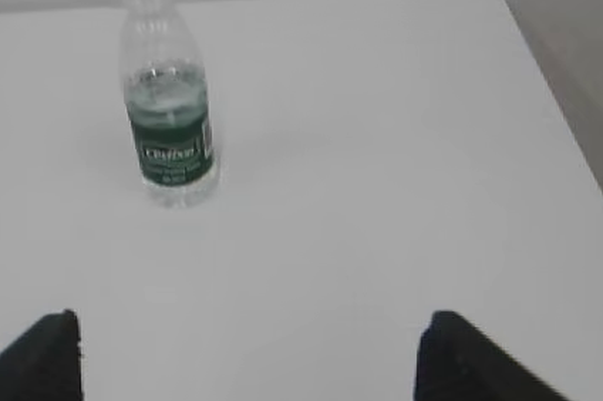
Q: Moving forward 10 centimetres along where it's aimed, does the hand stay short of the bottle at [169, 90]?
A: yes
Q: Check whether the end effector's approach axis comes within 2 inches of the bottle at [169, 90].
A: no
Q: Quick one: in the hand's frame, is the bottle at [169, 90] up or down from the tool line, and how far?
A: 5.4 centimetres down
